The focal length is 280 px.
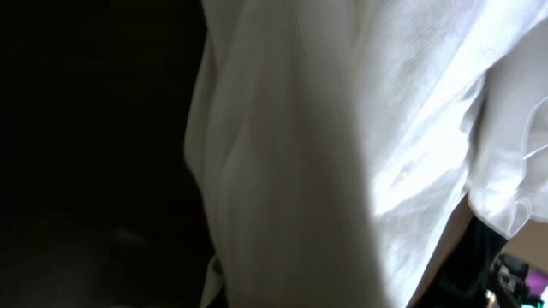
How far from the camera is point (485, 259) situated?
0.430 m
